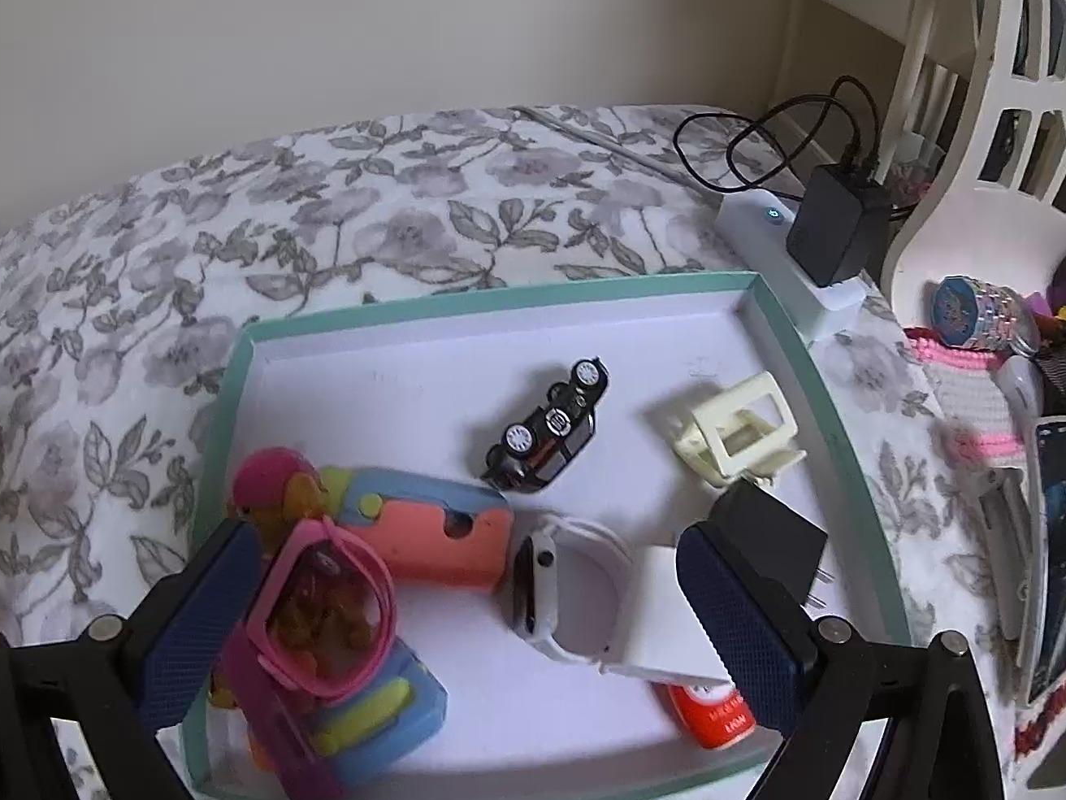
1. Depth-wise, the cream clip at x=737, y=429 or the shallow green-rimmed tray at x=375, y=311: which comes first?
The cream clip
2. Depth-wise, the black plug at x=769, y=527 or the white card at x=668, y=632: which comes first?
The white card
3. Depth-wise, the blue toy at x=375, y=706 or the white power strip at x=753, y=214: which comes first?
The blue toy
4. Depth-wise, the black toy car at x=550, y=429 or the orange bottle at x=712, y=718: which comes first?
The orange bottle
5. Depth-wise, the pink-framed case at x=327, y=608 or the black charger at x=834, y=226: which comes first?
The pink-framed case
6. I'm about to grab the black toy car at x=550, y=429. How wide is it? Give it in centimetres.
2.6 cm
